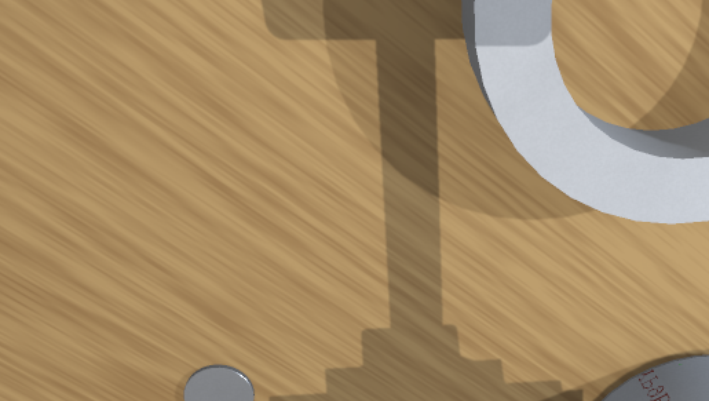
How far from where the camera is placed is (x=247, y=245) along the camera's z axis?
0.232m

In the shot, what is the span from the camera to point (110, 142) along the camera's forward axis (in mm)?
220

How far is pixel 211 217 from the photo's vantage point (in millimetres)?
229

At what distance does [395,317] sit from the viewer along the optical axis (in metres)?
0.242

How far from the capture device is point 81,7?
0.677ft

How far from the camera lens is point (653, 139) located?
210 mm

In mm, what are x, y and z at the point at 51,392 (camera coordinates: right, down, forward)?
(-93, 59, 251)

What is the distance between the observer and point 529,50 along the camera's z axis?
18.6 cm

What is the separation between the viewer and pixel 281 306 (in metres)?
0.240

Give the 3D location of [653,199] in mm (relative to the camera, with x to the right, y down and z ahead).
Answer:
(78, 0, 201)

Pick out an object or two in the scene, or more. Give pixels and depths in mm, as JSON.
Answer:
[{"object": "coin", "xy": [219, 394], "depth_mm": 250}]
